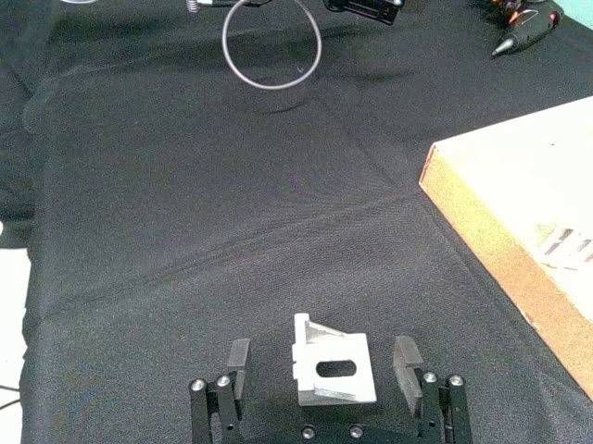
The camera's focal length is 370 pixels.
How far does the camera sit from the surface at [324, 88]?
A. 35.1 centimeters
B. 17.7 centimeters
A
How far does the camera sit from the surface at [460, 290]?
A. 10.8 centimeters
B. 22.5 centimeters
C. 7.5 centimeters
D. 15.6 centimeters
B
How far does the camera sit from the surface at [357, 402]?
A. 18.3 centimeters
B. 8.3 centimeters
A
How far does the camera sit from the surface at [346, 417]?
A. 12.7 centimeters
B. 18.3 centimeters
B
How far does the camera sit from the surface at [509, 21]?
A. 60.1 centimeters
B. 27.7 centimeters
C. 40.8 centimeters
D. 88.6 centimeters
C
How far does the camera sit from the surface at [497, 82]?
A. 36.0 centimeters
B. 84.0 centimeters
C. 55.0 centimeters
A
